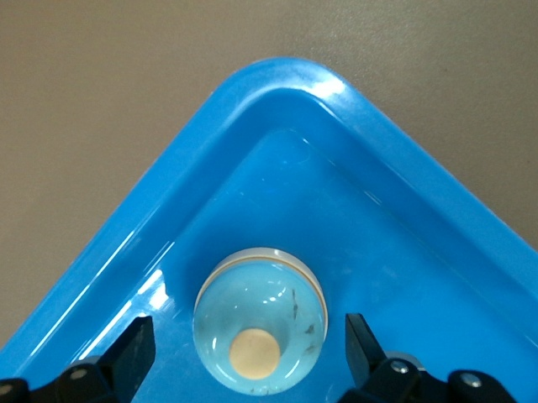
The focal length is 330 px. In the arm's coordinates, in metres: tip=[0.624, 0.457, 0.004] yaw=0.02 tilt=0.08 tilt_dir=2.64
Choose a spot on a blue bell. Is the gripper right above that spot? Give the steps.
Blue bell: at (261, 321)
Where the gripper would land: (249, 321)
Offset right in the picture ≈ 0.008 m
Offset up in the picture ≈ 0.013 m
Picture right, in the arm's axes = (cos(yaw), sin(yaw)) = (cos(0.02), sin(0.02)) = (1.000, 0.020)
Picture up, in the arm's axes = (-sin(yaw), cos(yaw)) = (-0.020, 1.000)
Move = offset right × picture right + offset up × picture up = 0.008 × (1.000, 0.020) + 0.013 × (-0.020, 1.000) = (0.008, 0.013) m
Goal = tip + move = (0.624, 0.457) + (0.008, 0.013) = (0.632, 0.470) m
Length of the move = √(0.008² + 0.013²) = 0.015 m
Lined up (within 0.02 m)? 0.015 < 0.02, so yes
